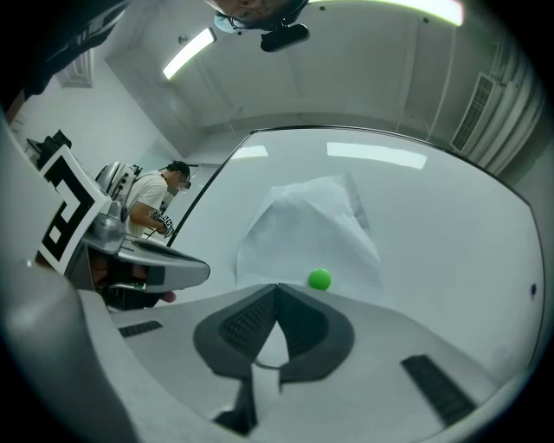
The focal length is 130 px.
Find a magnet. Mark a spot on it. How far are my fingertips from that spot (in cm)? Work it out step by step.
Where the fingertips would meet: pixel (268, 280), depth: about 10.7 cm
Magnet: pixel (319, 279), depth: about 15.2 cm
Forward = object depth - fingertip depth = 15.2 - 10.7 = 4.5 cm
Right of the fingertips: about 6.2 cm
Down from the fingertips: about 2.3 cm
Straight-line distance = sqrt(forward^2 + right^2 + down^2) = sqrt(4.5^2 + 6.2^2 + 2.3^2) = 8.0 cm
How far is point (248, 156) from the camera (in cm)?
36.1
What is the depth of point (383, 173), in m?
0.204
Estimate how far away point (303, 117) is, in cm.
174.0
